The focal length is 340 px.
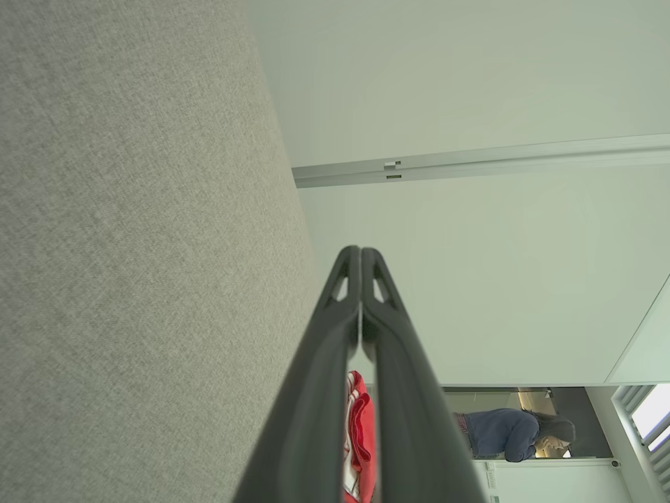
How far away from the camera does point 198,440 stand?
208 millimetres

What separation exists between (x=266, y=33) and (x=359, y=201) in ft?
1.27

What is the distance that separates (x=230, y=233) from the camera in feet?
0.80

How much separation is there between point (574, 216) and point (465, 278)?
30.5cm

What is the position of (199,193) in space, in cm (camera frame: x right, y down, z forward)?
(-8.3, -3.5, 21.0)

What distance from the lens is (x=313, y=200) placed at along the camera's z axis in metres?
0.82

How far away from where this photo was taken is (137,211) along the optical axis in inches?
6.50

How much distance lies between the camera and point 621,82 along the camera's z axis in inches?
22.27

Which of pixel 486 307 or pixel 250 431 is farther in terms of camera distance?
pixel 486 307

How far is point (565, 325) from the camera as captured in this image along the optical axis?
104.7 centimetres

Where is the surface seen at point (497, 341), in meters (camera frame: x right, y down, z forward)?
(0.547, 0.301, 1.130)

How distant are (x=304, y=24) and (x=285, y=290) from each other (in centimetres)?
48.2

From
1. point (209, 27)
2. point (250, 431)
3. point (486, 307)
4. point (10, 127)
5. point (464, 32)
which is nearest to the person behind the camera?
point (10, 127)

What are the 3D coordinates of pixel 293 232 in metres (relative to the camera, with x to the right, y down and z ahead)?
(-0.045, -0.021, 0.371)

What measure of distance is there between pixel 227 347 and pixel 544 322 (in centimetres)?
110.2

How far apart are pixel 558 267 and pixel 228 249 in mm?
935

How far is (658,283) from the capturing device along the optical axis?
2.851 ft

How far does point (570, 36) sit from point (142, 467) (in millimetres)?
766

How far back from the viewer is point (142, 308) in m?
0.17

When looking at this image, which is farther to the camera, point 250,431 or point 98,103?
point 250,431

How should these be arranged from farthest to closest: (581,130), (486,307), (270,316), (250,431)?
(486,307), (581,130), (270,316), (250,431)

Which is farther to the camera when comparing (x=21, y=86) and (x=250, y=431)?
(x=250, y=431)

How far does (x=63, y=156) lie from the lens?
0.13m
